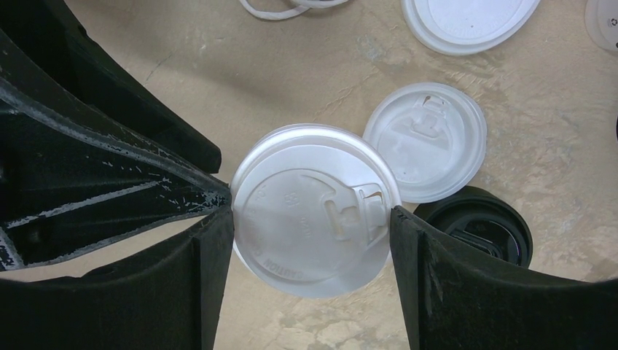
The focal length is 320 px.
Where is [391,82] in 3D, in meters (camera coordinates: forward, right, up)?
(0.244, 0.059, 0.076)

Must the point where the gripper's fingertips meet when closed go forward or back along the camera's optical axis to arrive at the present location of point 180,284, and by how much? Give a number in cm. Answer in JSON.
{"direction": "back", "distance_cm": 6.2}

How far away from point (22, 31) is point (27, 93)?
53mm

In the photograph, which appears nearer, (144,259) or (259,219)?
(144,259)

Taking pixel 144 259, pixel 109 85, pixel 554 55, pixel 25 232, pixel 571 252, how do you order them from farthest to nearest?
1. pixel 571 252
2. pixel 554 55
3. pixel 109 85
4. pixel 25 232
5. pixel 144 259

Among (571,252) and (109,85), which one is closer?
(109,85)

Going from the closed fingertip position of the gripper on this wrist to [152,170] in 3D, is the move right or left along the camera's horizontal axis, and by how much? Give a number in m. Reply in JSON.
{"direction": "left", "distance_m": 0.061}

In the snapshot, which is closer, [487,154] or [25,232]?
[25,232]

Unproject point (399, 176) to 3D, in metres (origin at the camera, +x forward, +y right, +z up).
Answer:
(0.258, 0.069, 0.003)

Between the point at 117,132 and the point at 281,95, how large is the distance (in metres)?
0.156

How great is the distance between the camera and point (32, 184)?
10.7 centimetres

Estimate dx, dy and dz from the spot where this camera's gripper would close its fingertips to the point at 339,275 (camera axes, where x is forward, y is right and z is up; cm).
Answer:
(0.4, 1.3, -3.1)

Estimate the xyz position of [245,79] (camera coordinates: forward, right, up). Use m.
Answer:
(0.247, -0.055, 0.079)

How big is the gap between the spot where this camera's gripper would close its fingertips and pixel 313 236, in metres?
0.012

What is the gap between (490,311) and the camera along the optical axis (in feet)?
0.209

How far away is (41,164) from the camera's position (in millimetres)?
103

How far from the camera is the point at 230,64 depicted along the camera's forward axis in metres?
0.245

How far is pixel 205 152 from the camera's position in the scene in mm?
166

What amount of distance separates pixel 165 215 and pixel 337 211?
76 mm

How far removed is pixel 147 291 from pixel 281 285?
9.2 centimetres

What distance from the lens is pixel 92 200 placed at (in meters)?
0.117

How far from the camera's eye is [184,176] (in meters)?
0.127

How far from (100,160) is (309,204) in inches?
3.28

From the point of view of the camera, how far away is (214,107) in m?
0.254

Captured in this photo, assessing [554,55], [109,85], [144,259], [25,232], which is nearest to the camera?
[144,259]

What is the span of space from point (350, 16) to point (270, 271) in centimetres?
18.9

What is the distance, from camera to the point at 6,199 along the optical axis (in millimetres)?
103
